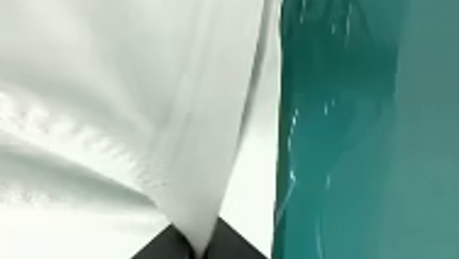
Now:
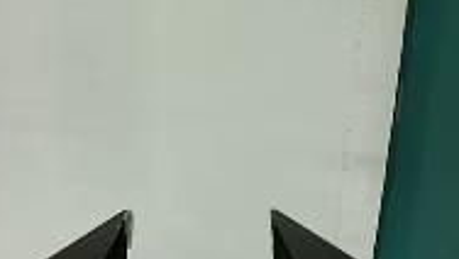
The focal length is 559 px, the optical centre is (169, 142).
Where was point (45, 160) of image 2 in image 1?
out of view
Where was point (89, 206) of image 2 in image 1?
out of view
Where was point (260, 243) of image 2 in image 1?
out of view
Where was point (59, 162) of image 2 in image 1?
out of view
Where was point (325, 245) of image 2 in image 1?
on the gripper
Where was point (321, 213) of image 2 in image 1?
out of view
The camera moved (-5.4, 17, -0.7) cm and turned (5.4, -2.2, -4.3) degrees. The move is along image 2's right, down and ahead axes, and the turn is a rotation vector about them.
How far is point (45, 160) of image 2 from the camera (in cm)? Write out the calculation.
In image 1: out of view, so can't triangulate
Depth by eye ≈ 35.4 cm
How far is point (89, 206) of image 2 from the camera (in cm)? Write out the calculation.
In image 1: out of view, so can't triangulate
Depth by eye ≈ 35.5 cm
